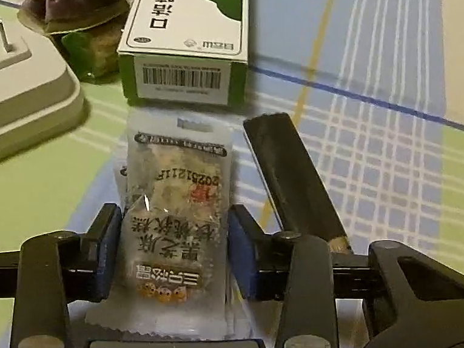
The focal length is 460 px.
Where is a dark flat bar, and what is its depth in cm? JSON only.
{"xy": [290, 179], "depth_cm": 17.3}
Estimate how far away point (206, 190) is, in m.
0.141
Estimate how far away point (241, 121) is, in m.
0.203
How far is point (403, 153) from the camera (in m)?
0.188
